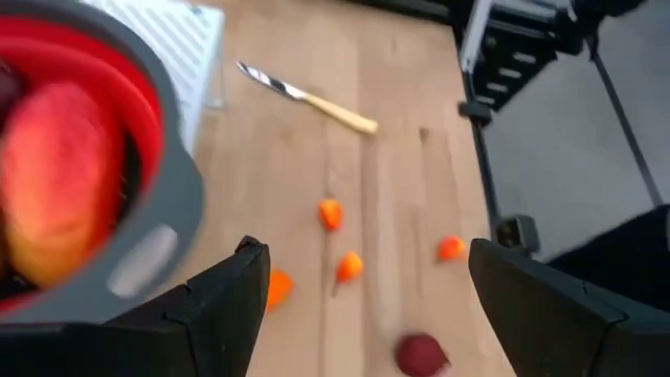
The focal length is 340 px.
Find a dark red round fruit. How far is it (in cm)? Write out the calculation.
Location: (422, 360)
Edges: (395, 355), (445, 355)
Size in pixels = 445 - 395 = 50 px
Real size ≈ 5.0 cm
Distance = focal length · real size / size in pixels = 340 · 5.0 / 50 = 34.0 cm
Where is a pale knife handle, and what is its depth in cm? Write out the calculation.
Location: (363, 125)
Edges: (305, 100), (376, 130)
Size in pixels = √((376 - 305)² + (130 - 100)²) = 77 px
Real size ≈ 10.9 cm
Distance = focal length · real size / size in pixels = 340 · 10.9 / 77 = 48.1 cm
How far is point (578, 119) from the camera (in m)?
2.12
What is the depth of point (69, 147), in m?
0.18
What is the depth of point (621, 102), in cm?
231.4
